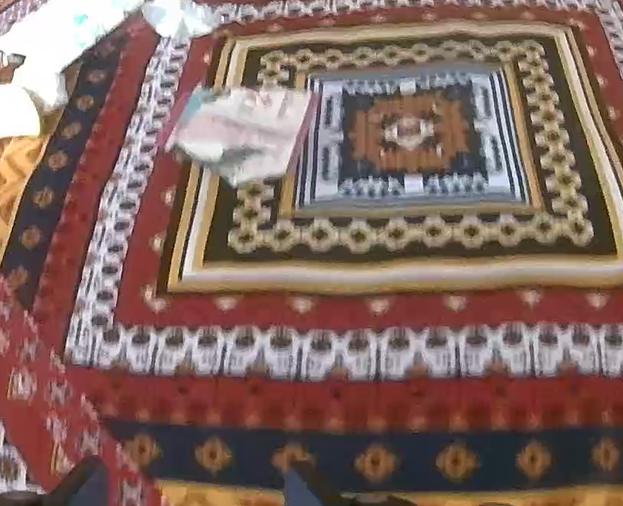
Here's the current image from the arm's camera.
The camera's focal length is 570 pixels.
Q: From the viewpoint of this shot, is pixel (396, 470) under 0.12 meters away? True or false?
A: False.
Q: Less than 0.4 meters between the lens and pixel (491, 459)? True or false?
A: True.
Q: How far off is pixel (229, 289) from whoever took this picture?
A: 0.255 meters.
